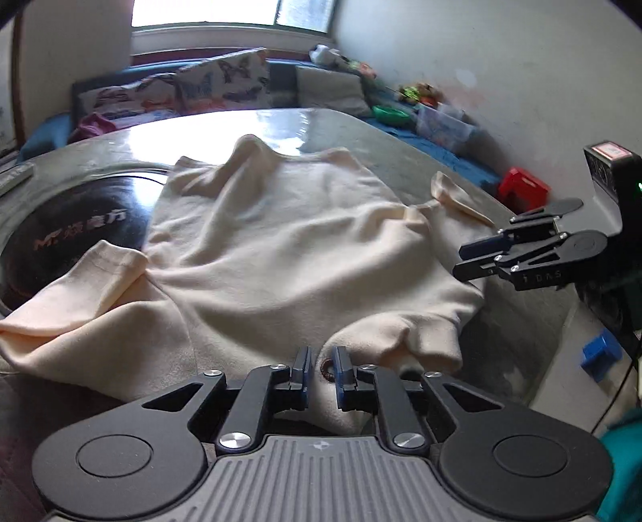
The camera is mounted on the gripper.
**Question:** Range to the spot at (x=281, y=219)? I need it in mm.
**Answer:** approximately 262 millimeters

**Question:** What's the depth of the spot at (x=157, y=349) in this frame? I need it in mm.
**Answer:** approximately 142 millimeters

**Question:** What's the straight distance from the spot at (x=550, y=373) over to the spot at (x=122, y=164)? I need it in mm.
**Answer:** approximately 555 millimeters

**Question:** Compared with the spot at (x=550, y=373), is the spot at (x=122, y=164) closer to the camera? Write 1 for yes and 0 for no.
**Answer:** 0

